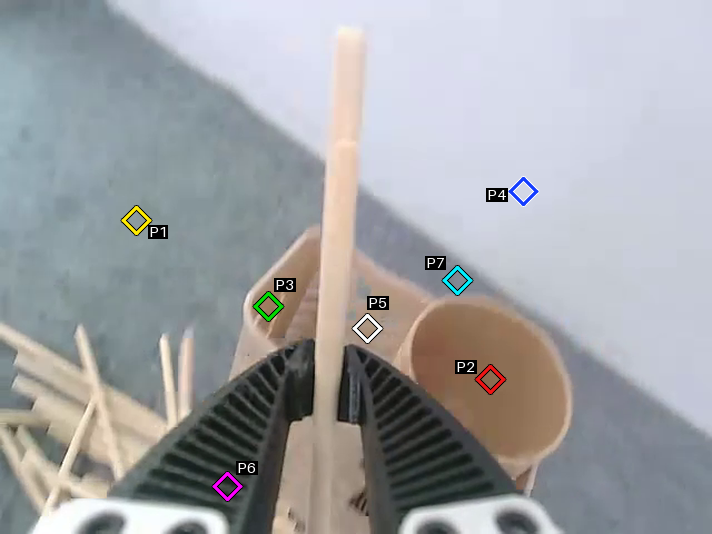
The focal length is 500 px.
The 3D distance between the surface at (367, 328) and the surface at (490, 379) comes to 7.6 centimeters.
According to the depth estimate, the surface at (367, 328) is 29.7 centimeters from the camera.
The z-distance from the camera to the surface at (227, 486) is 8.1 centimeters.
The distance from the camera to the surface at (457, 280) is 49.0 centimeters.
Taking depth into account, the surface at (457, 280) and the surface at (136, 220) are 29.1 centimeters apart.
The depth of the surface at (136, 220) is 39.9 centimeters.
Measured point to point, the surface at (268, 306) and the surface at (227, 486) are 17.9 centimeters apart.
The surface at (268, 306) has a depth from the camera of 25.7 centimeters.
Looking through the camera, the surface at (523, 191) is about 46.3 centimeters away.
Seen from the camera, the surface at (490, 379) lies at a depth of 26.2 centimeters.
